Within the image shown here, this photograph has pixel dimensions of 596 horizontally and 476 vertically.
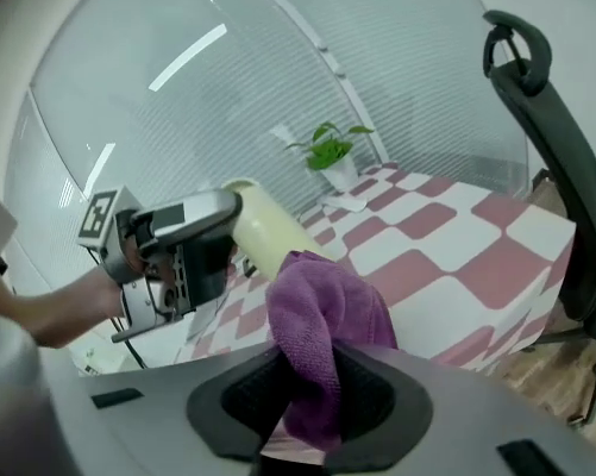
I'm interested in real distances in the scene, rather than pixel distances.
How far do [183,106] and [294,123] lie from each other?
1.310 feet

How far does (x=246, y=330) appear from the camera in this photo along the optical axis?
320mm

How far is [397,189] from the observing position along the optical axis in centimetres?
35.3

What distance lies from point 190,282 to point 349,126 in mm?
668

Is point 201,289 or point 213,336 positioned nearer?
point 201,289

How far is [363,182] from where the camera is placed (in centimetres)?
51.2

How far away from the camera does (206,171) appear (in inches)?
23.98

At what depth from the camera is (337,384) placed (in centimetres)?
7.7

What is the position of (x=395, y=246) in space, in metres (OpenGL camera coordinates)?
(0.140, -0.012, -0.237)

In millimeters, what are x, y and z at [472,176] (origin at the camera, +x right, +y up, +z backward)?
(848, 319, -637)

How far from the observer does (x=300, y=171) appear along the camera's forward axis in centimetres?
63.5

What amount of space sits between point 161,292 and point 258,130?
59.5 centimetres

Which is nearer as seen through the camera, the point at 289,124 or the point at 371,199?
the point at 371,199

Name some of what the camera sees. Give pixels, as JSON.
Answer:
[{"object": "cloth", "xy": [322, 307]}]

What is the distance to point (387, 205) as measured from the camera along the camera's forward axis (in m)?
0.334

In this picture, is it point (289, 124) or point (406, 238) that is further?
point (289, 124)

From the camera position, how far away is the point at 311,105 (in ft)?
1.782

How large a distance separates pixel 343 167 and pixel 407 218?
0.290 meters
